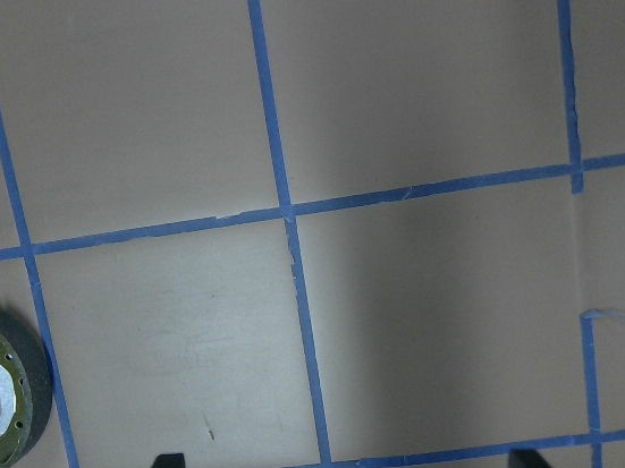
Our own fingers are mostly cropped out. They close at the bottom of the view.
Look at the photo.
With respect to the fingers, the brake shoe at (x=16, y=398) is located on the left.
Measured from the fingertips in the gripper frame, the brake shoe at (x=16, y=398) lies 276 mm left, 92 mm down and 308 mm forward.
